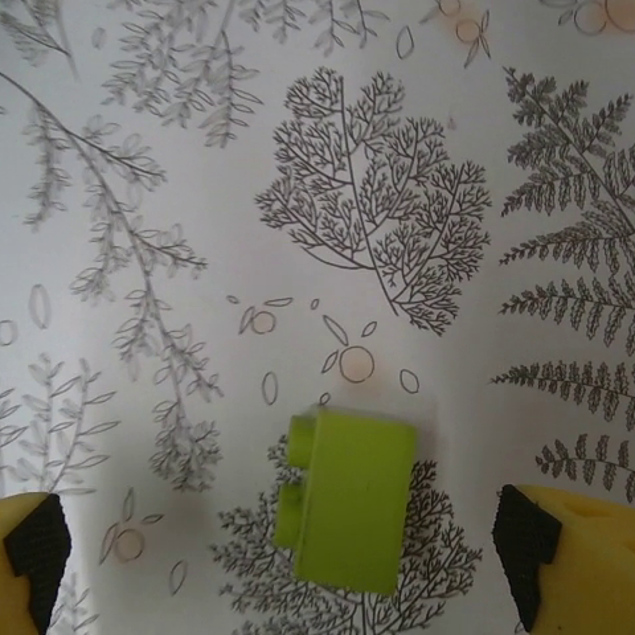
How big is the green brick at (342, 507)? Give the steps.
True size ~ 3.2 cm
Edge pixels: (331, 586), (356, 412)
Apparent size = sqrt((356 - 331)**2 + (586 - 412)**2) = 176 px
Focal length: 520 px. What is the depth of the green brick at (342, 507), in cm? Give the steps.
Distance = focal length * true size / apparent size = 520 * 3.2 / 176 = 9.5 cm
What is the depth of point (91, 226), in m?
0.14
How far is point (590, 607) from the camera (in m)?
0.07
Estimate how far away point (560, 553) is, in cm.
7.5
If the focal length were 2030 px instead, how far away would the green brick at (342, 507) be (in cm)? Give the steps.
Distance = focal length * true size / apparent size = 2030 * 3.2 / 176 = 36.9 cm
